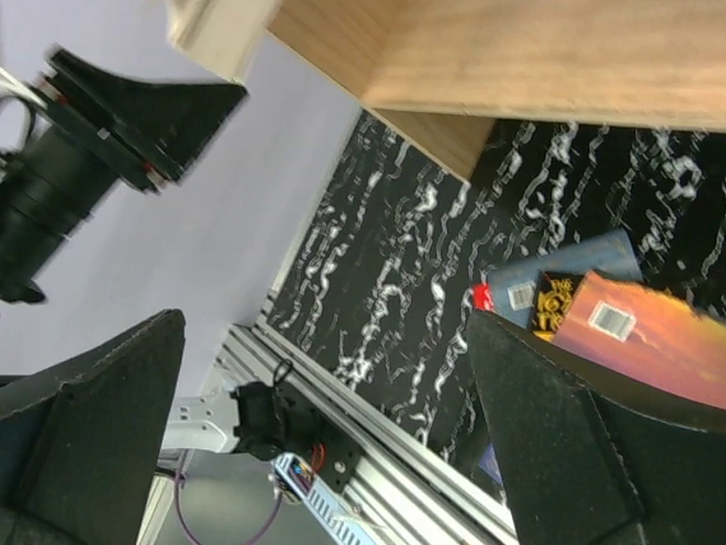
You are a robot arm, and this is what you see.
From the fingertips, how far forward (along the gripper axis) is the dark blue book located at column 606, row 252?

Around 22.9 centimetres.

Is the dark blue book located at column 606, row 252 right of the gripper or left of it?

Right.

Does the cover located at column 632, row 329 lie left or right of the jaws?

Right.

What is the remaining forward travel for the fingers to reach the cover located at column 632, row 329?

Around 13.3 centimetres.

